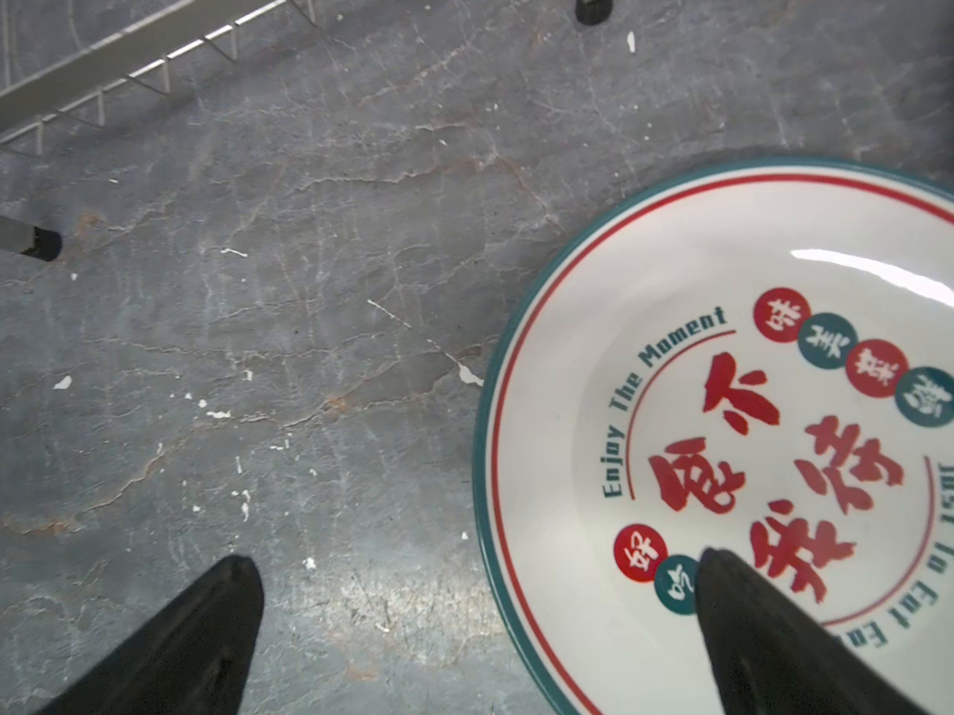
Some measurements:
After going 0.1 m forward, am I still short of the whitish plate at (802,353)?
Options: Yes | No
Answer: No
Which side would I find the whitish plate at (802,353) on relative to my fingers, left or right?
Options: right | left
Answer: right
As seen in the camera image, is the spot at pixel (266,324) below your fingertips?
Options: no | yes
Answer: no
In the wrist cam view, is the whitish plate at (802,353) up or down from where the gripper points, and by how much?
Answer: 0.003 m up.
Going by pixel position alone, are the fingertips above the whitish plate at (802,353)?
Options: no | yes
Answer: no
